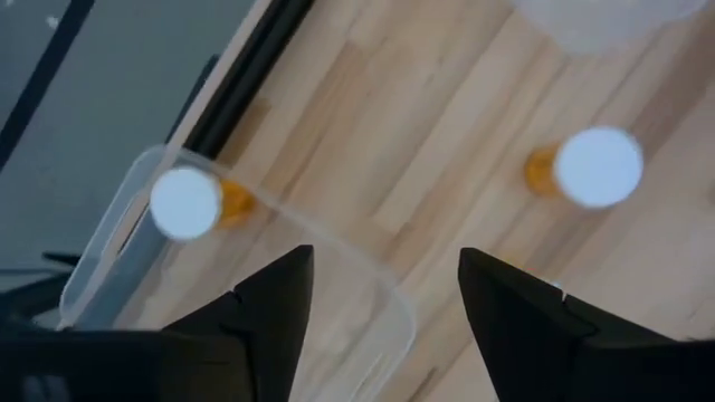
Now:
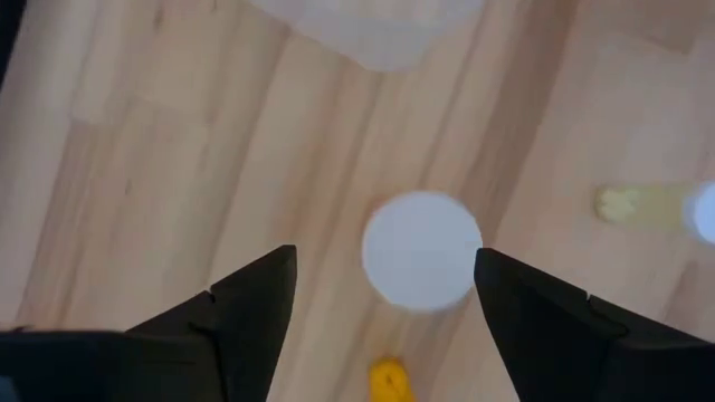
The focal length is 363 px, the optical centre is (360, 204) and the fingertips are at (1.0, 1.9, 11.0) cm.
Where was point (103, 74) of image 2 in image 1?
[376, 13]
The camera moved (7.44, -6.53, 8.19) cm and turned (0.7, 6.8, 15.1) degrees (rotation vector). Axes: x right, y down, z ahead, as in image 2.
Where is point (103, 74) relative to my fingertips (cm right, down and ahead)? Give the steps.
In image 1: (376, 13)
Lens distortion: small
Without the rotation = (376, 13) rotated by (-0.7, -6.8, -15.1) degrees = (283, 25)
Disparity in x = 283 − 103 = 180 px
Pixels from centre = 283 − 360 = -77 px
Depth = (focal length × move right − pixels from centre × move ahead) / disparity = (363 × 7.44 − (-77) × 8.19) / 180 = (2700.72 − (-630.63)) / 180 = 3331.35 / 180 = 18.5 cm
Right of the camera ≈ -13.3 cm
Down from the camera ≈ -6.7 cm
Offset = (right, down, depth) − fingertips = (-13.3, -6.7, 18.5) − (1.0, 1.9, 11.0) = (-14.3, -8.6, 7.5) cm
Between the fingers? no
